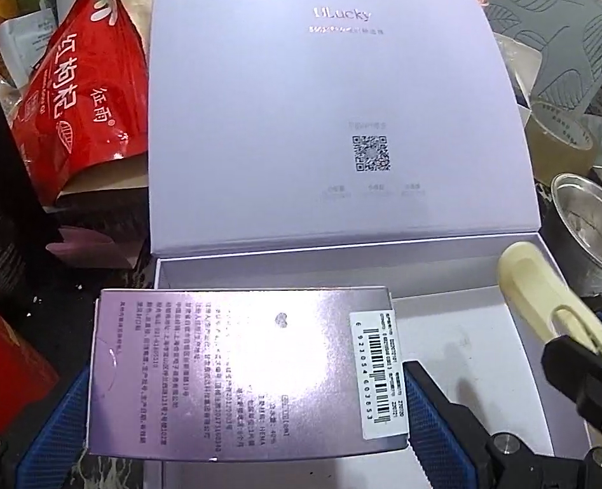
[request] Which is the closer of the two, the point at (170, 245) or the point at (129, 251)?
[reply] The point at (170, 245).
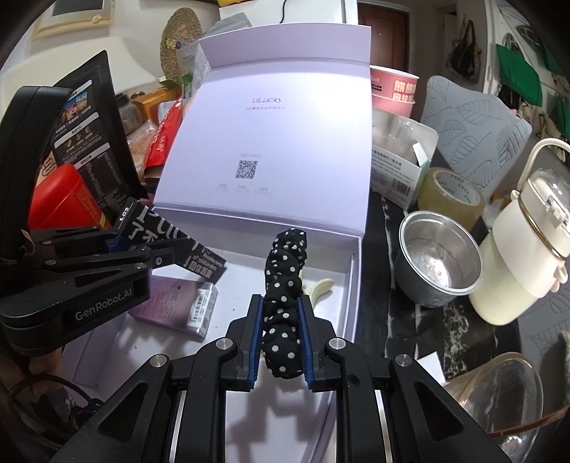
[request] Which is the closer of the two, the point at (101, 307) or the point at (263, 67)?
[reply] The point at (101, 307).
